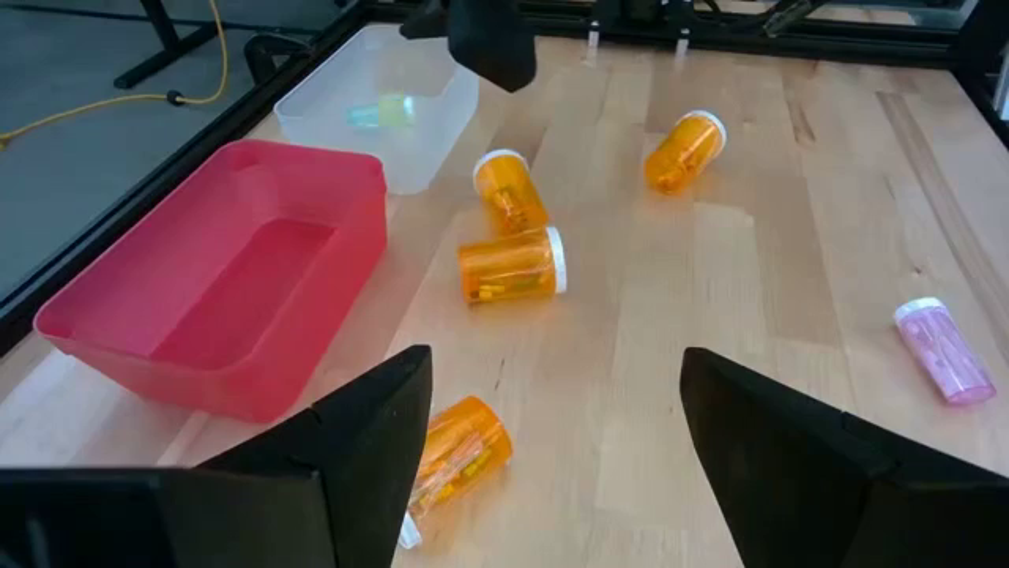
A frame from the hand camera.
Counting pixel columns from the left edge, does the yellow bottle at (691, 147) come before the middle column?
no
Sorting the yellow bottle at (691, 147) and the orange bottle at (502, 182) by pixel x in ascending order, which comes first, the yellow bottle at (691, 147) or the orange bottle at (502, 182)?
the orange bottle
